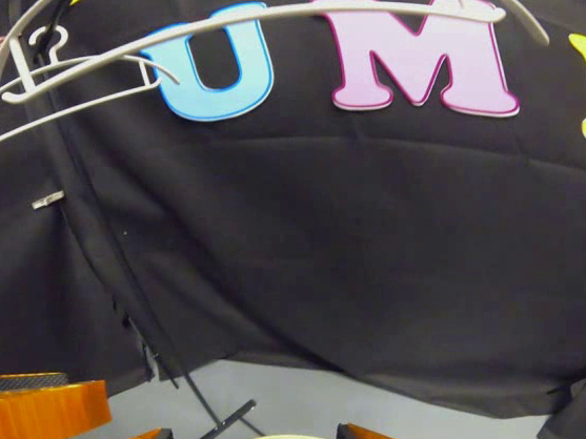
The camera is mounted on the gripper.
the surface at 432,394 depth (mm):
757
closest between the surface at 187,359 and the surface at 162,419:
surface at 162,419
distance from camera to the surface at 473,396 (mm):
683
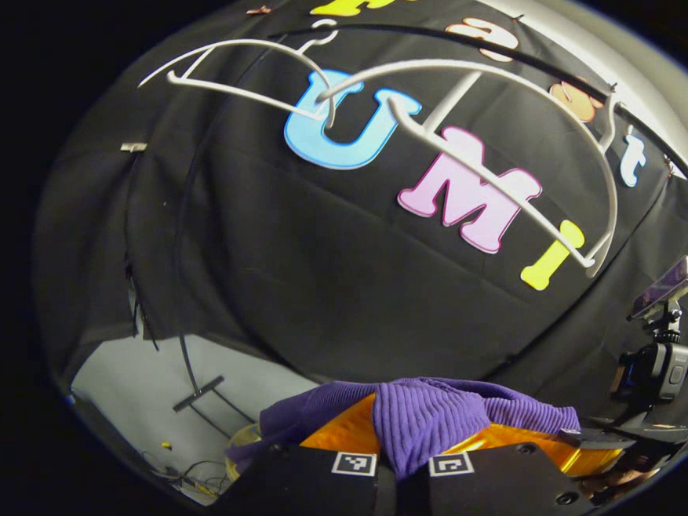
the purple sweater near 427,416 depth (mm):
77
closest between the surface at 481,116 and the surface at 193,242:
surface at 481,116
distance from camera to the surface at 504,95 (mm):
448
